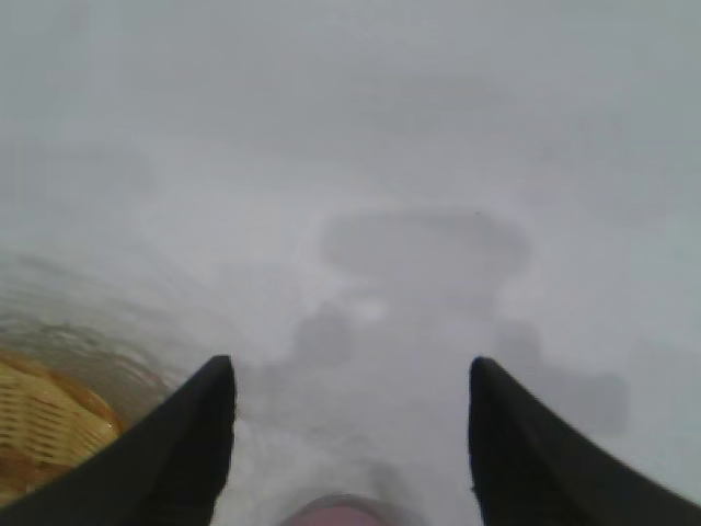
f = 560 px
Q: Find the difference in distance from the camera, point (219, 78) versus point (667, 233). (Unit: cm)
A: 3.7 centimeters
Q: Estimate the camera's range to point (365, 227). (Unit: cm)
A: 26.2 centimeters
Q: how far away is point (388, 333) from the camera in this shot
(Unit: cm)
A: 25.4 centimeters
Q: I want to know how far point (303, 288) is from the camera. (Unit: cm)
A: 26.2 centimeters
